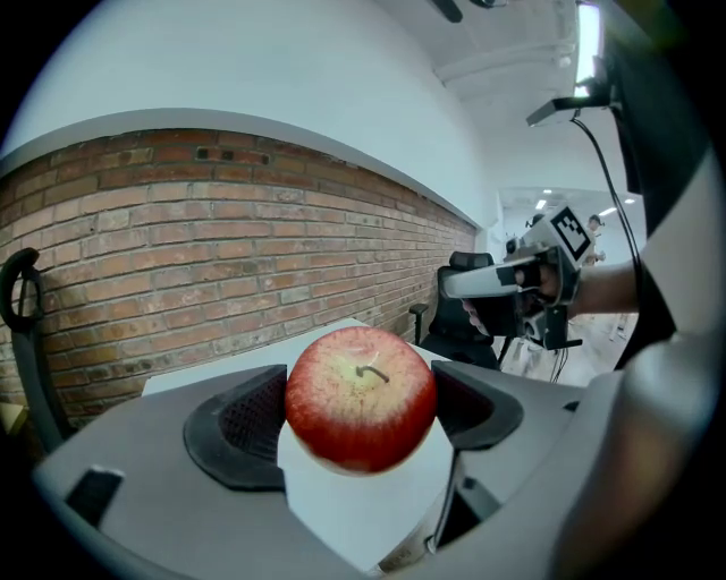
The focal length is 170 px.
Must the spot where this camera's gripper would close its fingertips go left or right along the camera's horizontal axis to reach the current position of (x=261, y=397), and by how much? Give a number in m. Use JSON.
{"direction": "left", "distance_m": 0.047}

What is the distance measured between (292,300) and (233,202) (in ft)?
1.195

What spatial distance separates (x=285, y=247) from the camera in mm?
526

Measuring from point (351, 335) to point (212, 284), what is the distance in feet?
1.696

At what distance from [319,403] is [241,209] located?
0.558 metres

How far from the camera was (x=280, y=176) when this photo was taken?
465mm

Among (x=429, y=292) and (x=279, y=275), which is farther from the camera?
(x=429, y=292)

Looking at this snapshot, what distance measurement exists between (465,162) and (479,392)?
2109mm

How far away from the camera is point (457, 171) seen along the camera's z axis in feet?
3.955

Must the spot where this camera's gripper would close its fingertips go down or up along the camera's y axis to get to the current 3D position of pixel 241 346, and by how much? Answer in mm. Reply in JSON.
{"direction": "down", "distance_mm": 135}

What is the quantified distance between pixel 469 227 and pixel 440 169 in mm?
1453

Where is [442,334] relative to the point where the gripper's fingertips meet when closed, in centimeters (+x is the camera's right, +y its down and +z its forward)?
(59.7, 31.0, 109.0)

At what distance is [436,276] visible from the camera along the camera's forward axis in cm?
141.0

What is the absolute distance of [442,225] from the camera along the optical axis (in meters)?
1.386

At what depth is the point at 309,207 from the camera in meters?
0.558

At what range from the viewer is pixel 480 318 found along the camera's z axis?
19.1 cm

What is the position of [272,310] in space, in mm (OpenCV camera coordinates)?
(-299, 80, 526)

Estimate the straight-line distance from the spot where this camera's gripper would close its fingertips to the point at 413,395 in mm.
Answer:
52

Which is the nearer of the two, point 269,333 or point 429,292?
point 269,333

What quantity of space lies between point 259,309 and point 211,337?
16.9cm

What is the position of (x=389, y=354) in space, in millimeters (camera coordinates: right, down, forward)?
(12, 30, 74)

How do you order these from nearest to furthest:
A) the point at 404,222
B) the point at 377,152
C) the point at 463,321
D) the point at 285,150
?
the point at 285,150 < the point at 377,152 < the point at 404,222 < the point at 463,321

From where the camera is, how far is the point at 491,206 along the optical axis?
2194 millimetres

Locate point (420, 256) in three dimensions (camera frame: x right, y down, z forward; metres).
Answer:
(0.402, -0.214, 1.155)

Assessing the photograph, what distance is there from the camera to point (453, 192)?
114.7 centimetres

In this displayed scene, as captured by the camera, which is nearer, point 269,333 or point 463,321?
point 269,333

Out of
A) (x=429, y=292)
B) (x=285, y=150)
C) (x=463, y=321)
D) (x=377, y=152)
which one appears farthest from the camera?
(x=429, y=292)
